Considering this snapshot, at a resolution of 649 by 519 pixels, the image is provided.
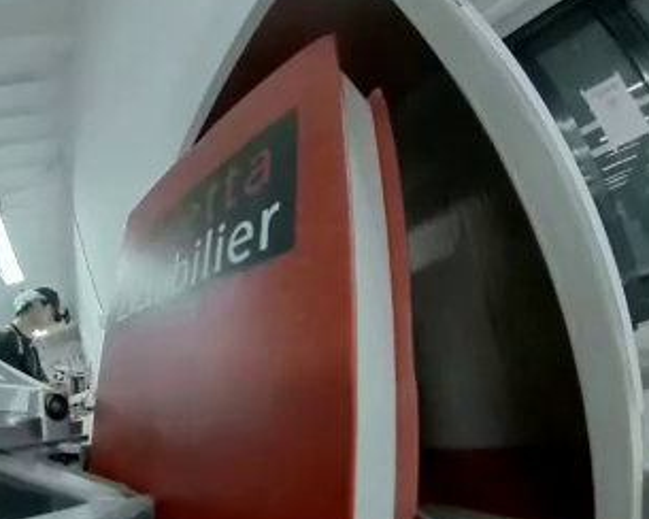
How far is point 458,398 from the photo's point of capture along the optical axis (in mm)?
229

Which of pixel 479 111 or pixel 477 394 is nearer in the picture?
pixel 479 111

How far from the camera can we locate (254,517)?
0.075 meters

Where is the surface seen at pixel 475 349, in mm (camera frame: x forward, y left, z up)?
(219, -110, -60)

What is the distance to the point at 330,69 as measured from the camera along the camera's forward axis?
0.427 ft

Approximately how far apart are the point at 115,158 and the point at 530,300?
1.006m

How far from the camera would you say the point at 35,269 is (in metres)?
2.661

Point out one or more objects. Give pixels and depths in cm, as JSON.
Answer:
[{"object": "book", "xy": [247, 505], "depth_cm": 7.7}]

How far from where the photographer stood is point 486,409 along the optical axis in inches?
8.36

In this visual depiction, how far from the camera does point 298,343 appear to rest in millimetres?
93

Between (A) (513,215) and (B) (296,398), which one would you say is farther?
(A) (513,215)

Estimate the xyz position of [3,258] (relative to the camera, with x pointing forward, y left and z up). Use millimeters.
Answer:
(1824, 2464, 176)

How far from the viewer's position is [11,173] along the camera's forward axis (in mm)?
1690

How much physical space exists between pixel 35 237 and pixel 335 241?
3.419 meters

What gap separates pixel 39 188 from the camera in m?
1.955

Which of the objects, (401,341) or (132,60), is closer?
(401,341)

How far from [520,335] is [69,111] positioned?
1.928 meters

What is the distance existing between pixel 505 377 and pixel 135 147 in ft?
2.672
